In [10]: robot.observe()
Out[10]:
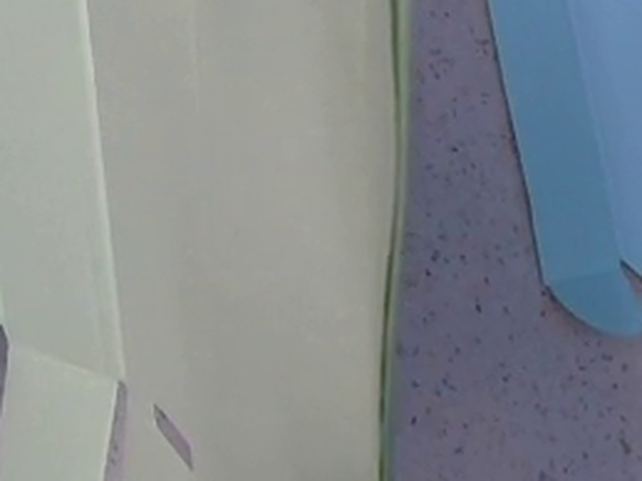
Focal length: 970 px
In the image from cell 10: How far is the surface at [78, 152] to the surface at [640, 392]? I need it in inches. ~11.9 inches
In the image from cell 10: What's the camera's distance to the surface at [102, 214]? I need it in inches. ~7.7 inches
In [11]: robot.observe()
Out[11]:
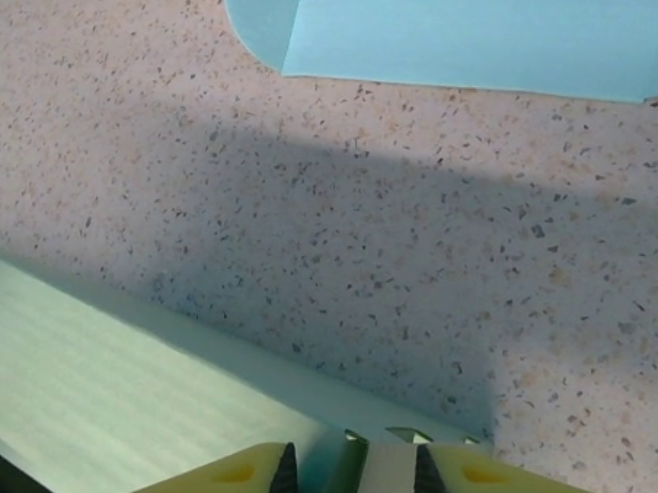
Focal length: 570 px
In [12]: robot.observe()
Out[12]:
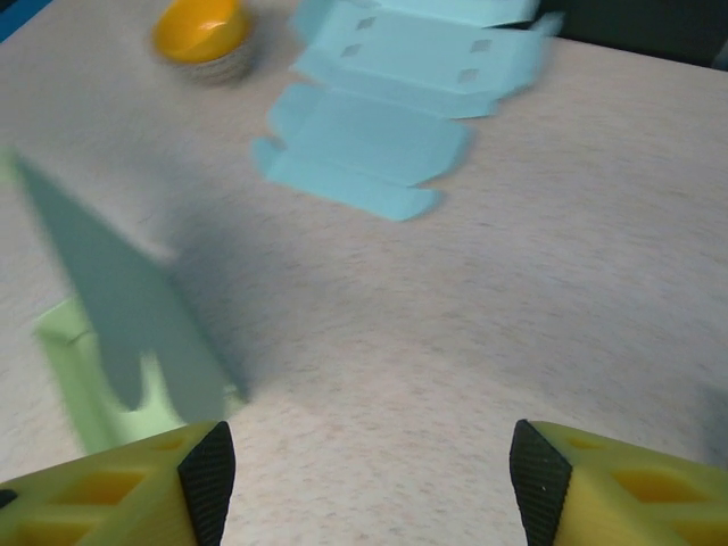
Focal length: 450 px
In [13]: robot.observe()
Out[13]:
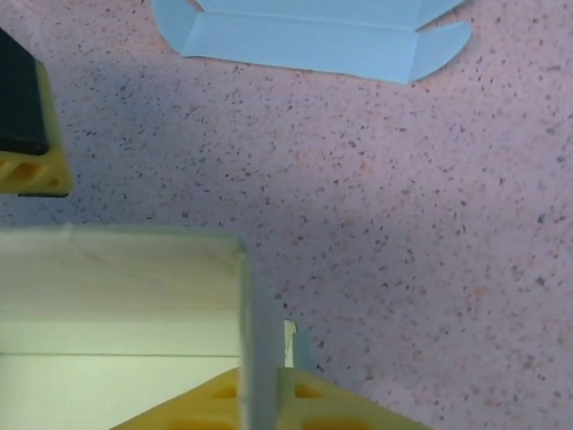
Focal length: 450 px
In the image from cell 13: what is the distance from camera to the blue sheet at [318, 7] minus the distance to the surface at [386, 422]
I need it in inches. ~9.1 inches
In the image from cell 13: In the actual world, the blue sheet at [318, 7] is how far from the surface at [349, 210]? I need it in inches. ~6.0 inches
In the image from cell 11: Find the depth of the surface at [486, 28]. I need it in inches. ~8.2 inches
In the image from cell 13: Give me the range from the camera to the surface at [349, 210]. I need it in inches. ~9.0 inches
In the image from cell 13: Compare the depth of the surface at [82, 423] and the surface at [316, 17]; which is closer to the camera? the surface at [82, 423]
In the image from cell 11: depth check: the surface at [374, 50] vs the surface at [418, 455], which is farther the surface at [374, 50]
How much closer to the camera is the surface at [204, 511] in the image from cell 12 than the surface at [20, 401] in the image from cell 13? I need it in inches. 4.4 inches
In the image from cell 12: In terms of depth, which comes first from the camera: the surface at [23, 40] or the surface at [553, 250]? the surface at [553, 250]
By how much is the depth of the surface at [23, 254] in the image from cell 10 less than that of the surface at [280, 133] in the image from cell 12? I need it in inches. 10.3 inches
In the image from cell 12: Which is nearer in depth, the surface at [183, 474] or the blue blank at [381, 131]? the surface at [183, 474]
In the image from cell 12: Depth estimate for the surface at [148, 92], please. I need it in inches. ~21.2 inches
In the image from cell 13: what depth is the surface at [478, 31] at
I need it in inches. ~10.9 inches
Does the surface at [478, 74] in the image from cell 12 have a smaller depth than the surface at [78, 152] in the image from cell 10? nope
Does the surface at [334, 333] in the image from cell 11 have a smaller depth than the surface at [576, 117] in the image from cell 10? yep
